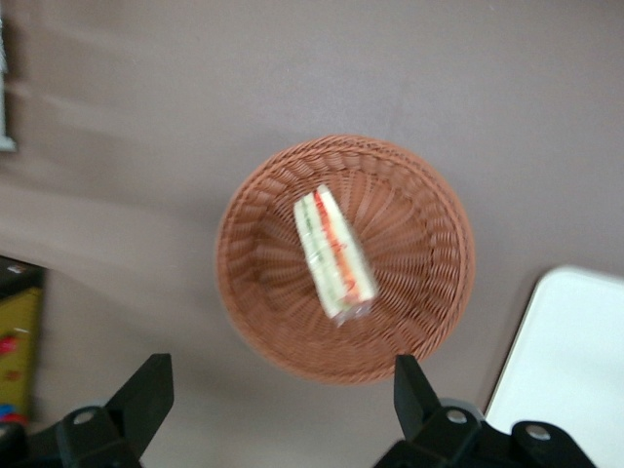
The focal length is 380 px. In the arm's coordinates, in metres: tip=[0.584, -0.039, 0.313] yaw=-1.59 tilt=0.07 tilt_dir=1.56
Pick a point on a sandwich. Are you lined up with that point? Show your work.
Sandwich: at (334, 256)
Going straight down, the gripper lands at: (316, 252)
Gap right in the picture ~ 0.019 m
Gap up in the picture ~ -0.003 m
Picture right, in the arm's axes = (cos(yaw), sin(yaw)) = (cos(-1.59), sin(-1.59)) = (-0.019, -1.000)
Picture up, in the arm's axes = (-sin(yaw), cos(yaw)) = (1.000, -0.019)
Move = gap right * picture right + gap up * picture up = 0.019 * (-0.019, -1.000) + (-0.003) * (1.000, -0.019) = (-0.003, -0.019) m
Goal = tip + move = (0.584, -0.039) + (-0.003, -0.019) = (0.581, -0.058) m
Distance to move = sqrt((-0.003)**2 + (-0.019)**2) = 0.019 m
Lined up (within 0.02 m)? 0.019 < 0.02, so yes
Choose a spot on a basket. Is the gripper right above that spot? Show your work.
Basket: at (245, 245)
Going straight down, the gripper lands at: (316, 252)
Gap right in the picture ~ -0.090 m
Gap up in the picture ~ -0.005 m
Picture right, in the arm's axes = (cos(yaw), sin(yaw)) = (cos(-1.59), sin(-1.59)) = (-0.019, -1.000)
Picture up, in the arm's axes = (-sin(yaw), cos(yaw)) = (1.000, -0.019)
Move = gap right * picture right + gap up * picture up = -0.090 * (-0.019, -1.000) + (-0.005) * (1.000, -0.019) = (-0.003, 0.090) m
Goal = tip + move = (0.584, -0.039) + (-0.003, 0.090) = (0.581, 0.051) m
Distance to move = sqrt((-0.003)**2 + 0.090**2) = 0.090 m
Lined up (within 0.02 m)? 0.090 >= 0.02, so no
